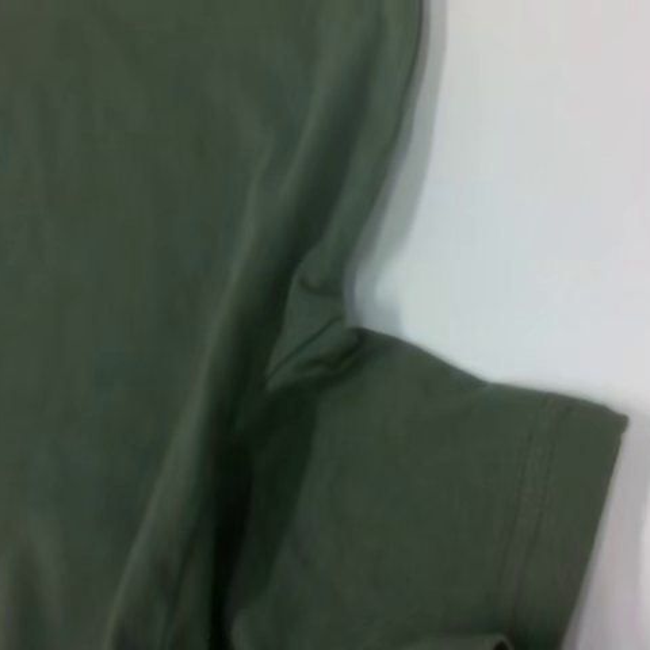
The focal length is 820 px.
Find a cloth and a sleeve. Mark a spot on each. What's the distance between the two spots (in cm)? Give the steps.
Cloth: pixel (114, 429), depth ~ 27.4 cm
Sleeve: pixel (427, 497), depth ~ 22.5 cm
Offset across the image ~ 9.5 cm
Depth offset = 27.4 - 22.5 = 4.9 cm
Total distance = sqrt(offset across the image**2 + depth offset**2) = sqrt(9.5**2 + 4.9**2) = 10.7 cm
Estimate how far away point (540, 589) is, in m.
0.207
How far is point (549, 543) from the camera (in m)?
0.209
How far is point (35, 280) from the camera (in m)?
0.311
